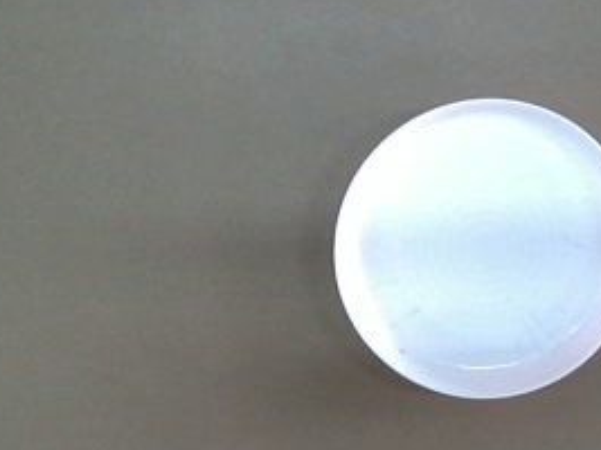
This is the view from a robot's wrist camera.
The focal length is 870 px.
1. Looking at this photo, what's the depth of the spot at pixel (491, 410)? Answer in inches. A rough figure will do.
22 in
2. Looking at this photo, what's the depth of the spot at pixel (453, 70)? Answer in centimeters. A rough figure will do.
52 cm
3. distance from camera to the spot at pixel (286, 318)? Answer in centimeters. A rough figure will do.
56 cm
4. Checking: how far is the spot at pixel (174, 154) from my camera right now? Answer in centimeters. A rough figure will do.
55 cm
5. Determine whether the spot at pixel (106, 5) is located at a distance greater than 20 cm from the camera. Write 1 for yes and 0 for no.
1
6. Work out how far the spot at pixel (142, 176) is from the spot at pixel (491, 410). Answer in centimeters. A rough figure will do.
27 cm
